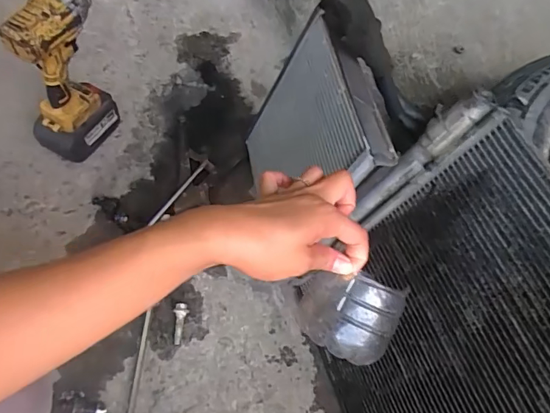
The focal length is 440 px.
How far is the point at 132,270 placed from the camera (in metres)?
0.273

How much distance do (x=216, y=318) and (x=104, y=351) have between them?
15.3cm

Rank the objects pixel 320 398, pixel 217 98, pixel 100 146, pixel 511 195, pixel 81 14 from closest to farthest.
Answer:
pixel 511 195 < pixel 81 14 < pixel 320 398 < pixel 100 146 < pixel 217 98

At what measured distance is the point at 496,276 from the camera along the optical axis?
0.425 metres

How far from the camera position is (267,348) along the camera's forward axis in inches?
24.77

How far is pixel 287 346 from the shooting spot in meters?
0.636

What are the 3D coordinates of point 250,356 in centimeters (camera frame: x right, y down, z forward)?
(-3.4, 20.2, 62.1)

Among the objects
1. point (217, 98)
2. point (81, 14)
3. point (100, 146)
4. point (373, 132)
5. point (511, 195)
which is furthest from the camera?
point (217, 98)

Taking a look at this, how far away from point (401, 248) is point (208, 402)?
0.317m

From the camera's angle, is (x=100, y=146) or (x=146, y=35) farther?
(x=146, y=35)

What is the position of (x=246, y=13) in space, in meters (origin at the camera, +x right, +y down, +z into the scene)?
(-0.064, -0.429, 0.958)

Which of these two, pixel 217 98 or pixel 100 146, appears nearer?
pixel 100 146

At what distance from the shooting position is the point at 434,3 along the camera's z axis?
3.006ft

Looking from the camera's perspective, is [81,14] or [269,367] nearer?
[81,14]

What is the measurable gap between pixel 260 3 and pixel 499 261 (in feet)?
2.578

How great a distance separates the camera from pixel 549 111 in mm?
525

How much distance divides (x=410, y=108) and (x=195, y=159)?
0.356 meters

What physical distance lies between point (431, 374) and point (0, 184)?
0.667 m

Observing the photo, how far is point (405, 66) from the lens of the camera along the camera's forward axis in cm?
80.1

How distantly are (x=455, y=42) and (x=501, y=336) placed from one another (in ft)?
2.047

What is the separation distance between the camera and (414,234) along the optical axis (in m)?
0.501

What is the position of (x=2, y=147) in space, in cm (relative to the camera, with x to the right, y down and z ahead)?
(-45.7, -10.0, 72.6)

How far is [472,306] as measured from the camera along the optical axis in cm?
44.6
